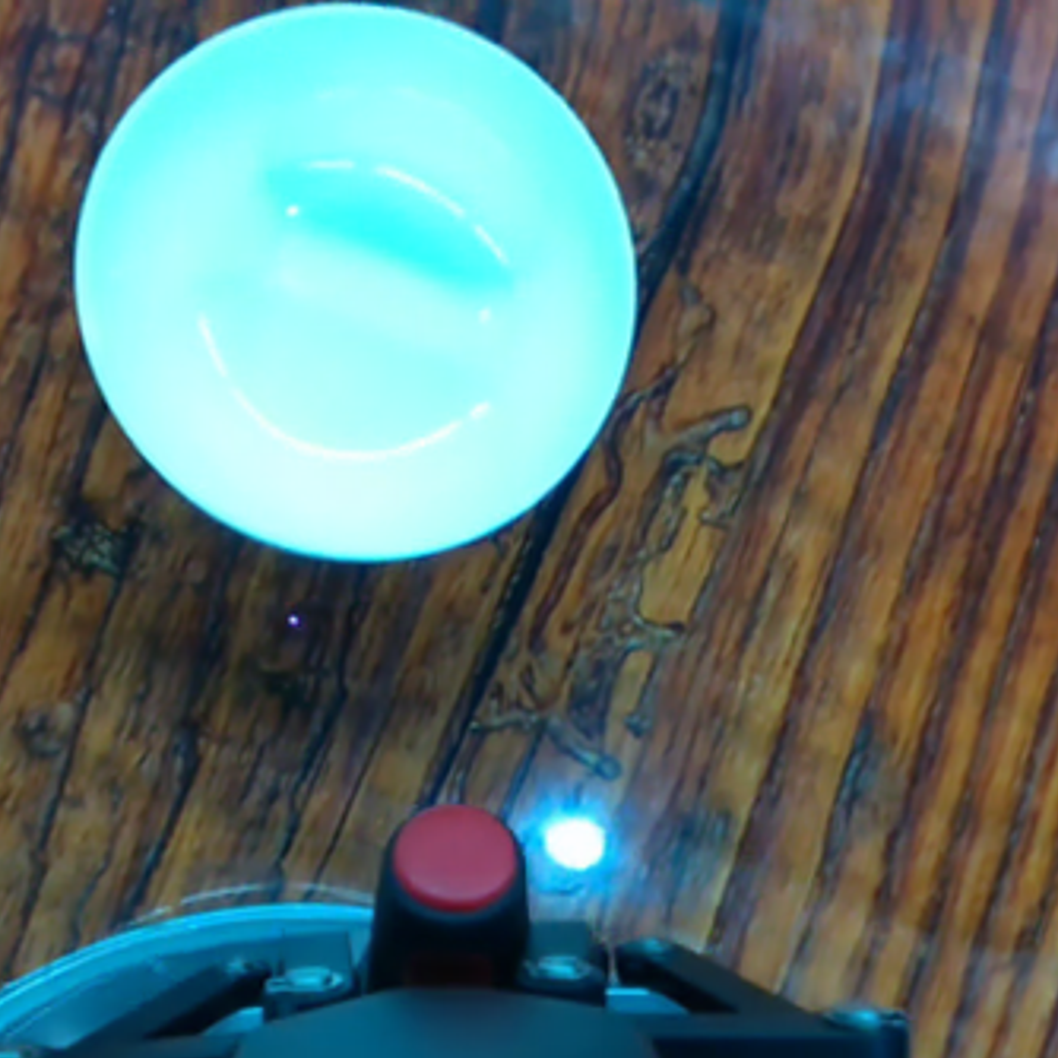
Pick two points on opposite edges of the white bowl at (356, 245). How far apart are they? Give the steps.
Real size ~ 15.6 cm
Edge pixels: (77, 283), (635, 283)
Size in pixels = 635 - 77 = 558 px
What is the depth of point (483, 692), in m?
0.474
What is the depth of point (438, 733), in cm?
47.1
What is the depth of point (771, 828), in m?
0.487
